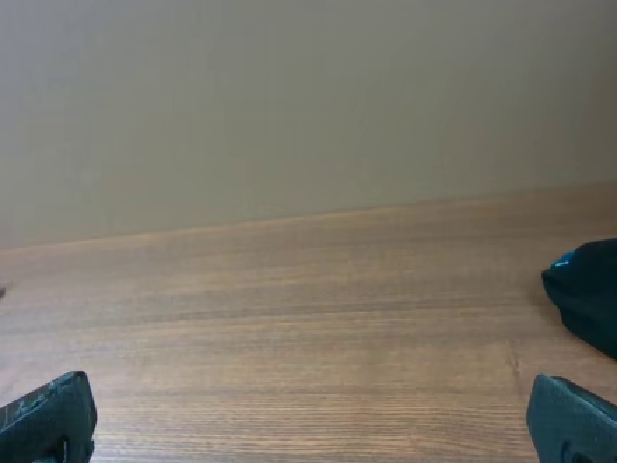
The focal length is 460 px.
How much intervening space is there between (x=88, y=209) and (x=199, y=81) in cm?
27.9

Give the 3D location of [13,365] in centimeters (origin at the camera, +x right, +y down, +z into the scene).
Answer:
(-29.1, 13.2, 45.3)

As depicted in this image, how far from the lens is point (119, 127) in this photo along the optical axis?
62.9cm

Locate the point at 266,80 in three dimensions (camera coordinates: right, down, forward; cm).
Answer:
(-5.2, -18.9, 56.7)

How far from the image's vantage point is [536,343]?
34.3 centimetres

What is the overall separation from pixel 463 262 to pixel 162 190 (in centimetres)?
43.3

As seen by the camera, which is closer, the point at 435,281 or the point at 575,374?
the point at 575,374

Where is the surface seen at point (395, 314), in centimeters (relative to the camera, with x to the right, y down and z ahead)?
(7.9, 7.4, 40.8)

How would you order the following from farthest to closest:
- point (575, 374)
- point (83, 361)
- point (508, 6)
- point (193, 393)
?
point (508, 6)
point (83, 361)
point (193, 393)
point (575, 374)

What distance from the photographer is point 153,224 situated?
0.696 meters

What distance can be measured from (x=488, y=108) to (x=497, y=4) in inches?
4.48

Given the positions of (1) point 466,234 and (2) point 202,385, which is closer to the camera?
(2) point 202,385

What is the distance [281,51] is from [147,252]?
1.059ft

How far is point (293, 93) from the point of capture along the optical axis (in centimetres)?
56.8

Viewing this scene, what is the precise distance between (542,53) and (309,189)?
0.325 metres

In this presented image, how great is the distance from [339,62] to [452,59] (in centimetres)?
13.3

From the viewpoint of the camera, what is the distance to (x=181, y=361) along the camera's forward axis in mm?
408

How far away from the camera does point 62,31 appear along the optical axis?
0.577 m

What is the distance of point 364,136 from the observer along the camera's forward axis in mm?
581

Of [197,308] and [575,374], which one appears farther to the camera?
[197,308]

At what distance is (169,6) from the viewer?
542 mm

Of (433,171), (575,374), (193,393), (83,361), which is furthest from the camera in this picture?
(433,171)

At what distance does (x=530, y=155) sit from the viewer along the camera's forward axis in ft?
1.836
